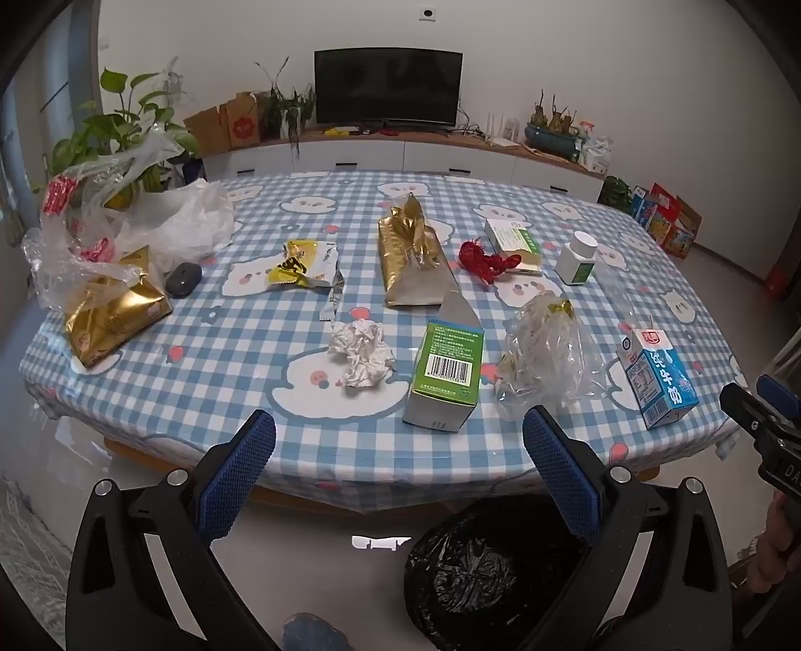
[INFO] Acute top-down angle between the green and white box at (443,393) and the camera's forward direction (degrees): 11
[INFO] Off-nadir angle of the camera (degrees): 42
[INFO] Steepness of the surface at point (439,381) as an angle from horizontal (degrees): 2
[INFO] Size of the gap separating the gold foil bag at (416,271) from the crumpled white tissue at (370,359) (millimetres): 47
